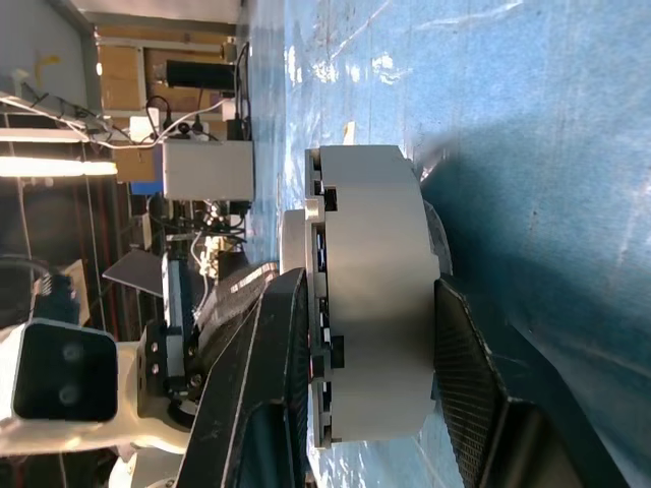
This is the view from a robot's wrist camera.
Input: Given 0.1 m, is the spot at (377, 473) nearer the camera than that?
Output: No
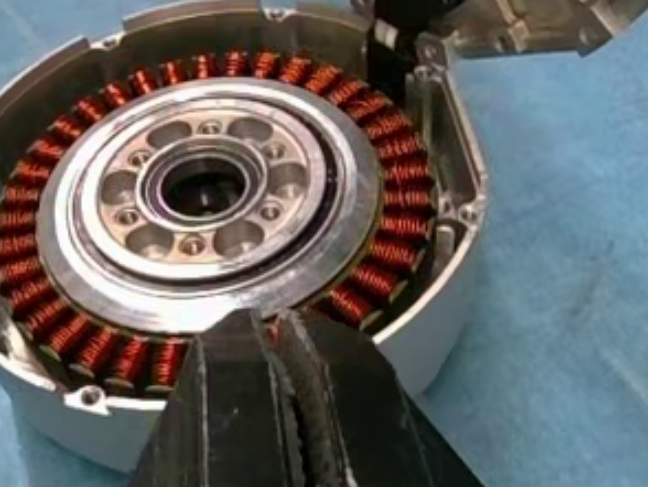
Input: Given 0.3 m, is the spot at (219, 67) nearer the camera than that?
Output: Yes
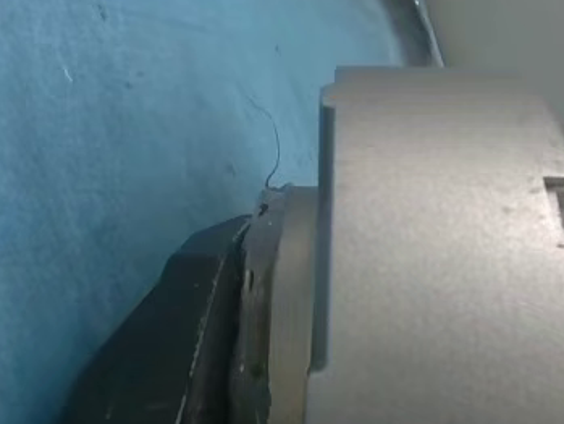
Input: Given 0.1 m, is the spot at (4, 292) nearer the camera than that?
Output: Yes
